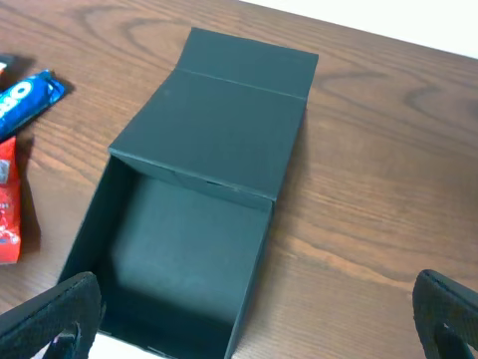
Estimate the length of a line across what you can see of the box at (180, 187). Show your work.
Real size ≈ 20.8 cm
Opposite edges: (107, 166), (271, 214)
Apparent size = sqrt((271 - 107)^2 + (214 - 166)^2) = 171 px
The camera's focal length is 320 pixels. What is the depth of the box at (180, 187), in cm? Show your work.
Distance = focal length * real size / apparent size = 320 * 20.8 / 171 = 38.9 cm
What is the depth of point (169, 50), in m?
0.49
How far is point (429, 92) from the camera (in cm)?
45.3
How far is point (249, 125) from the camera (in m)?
0.42
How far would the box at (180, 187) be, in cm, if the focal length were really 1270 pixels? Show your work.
Distance = focal length * real size / apparent size = 1270 * 20.8 / 171 = 154.5 cm
